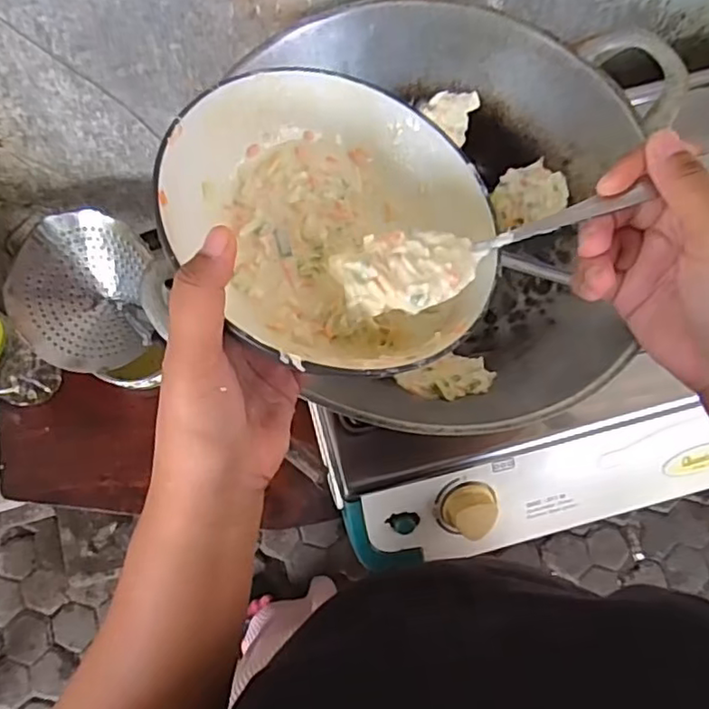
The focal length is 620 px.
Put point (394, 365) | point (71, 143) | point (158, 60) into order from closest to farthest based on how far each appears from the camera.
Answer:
point (394, 365), point (158, 60), point (71, 143)

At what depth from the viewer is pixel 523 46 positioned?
0.55 m

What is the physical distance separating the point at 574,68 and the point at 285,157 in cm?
31.5

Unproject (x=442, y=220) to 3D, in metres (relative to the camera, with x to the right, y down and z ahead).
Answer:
(0.049, -0.075, 0.355)

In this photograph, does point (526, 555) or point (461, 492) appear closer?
point (461, 492)

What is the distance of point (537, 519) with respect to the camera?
2.075 ft

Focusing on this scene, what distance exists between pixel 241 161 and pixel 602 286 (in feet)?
0.65

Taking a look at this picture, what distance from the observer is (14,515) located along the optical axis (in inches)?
53.30

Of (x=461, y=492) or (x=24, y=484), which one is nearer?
(x=461, y=492)

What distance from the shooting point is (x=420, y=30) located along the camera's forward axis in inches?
21.75

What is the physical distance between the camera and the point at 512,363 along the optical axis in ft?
1.65

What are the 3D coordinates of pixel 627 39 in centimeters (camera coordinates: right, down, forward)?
(21.6, -25.0, 51.7)

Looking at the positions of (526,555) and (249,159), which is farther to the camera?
(526,555)

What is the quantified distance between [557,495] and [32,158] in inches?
25.48

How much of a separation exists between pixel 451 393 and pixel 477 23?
1.057 ft

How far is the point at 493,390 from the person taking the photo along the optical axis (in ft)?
1.57

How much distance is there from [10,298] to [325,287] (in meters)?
0.51

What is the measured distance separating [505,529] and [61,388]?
54.9 centimetres

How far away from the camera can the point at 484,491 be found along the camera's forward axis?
603mm

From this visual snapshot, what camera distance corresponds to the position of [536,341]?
512 millimetres

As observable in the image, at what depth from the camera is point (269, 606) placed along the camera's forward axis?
1.33 metres

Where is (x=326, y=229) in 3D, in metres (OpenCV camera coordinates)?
(-0.015, -0.068, 0.342)

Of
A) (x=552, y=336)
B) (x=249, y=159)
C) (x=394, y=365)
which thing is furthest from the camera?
(x=552, y=336)
